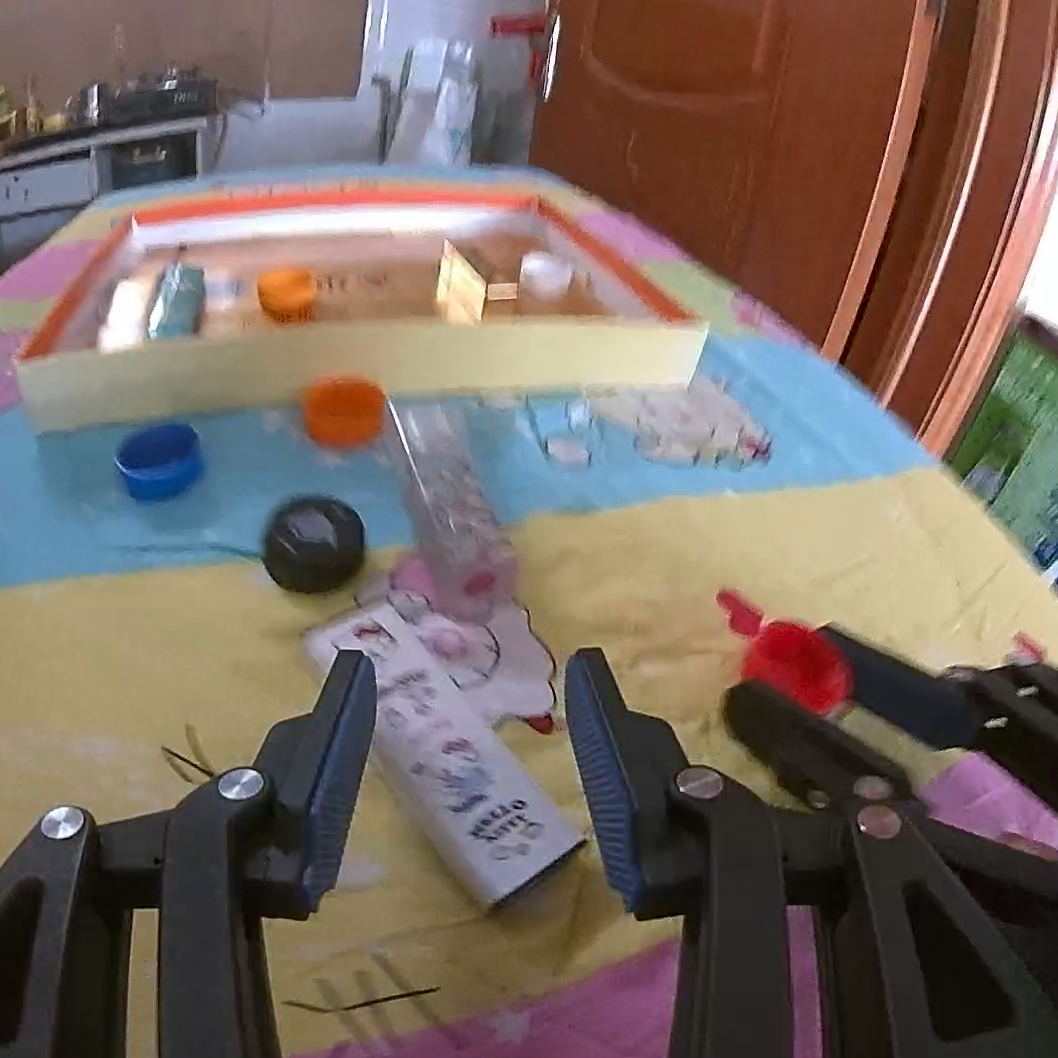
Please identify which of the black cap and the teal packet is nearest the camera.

the black cap

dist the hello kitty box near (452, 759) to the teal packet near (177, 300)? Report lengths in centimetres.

25.5 cm

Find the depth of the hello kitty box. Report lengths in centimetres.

12.3 cm

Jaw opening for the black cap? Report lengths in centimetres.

2.9 cm

